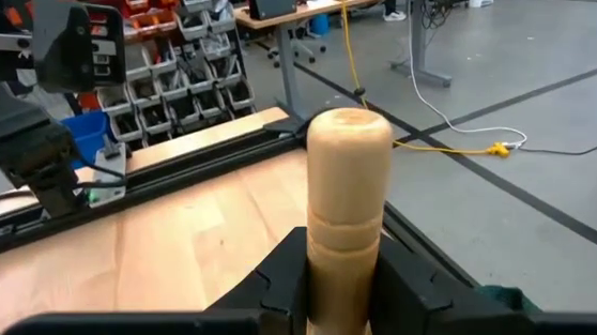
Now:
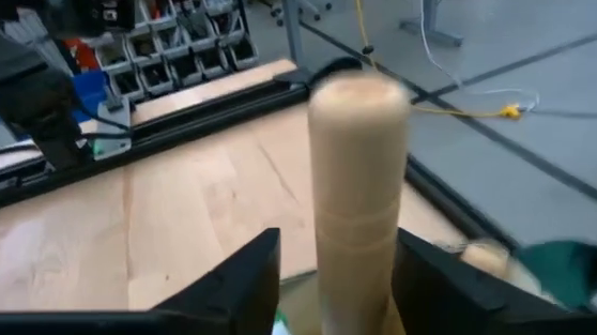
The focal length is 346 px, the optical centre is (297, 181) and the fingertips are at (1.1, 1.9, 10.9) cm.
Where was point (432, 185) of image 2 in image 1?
[405, 231]
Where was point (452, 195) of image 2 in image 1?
[421, 239]
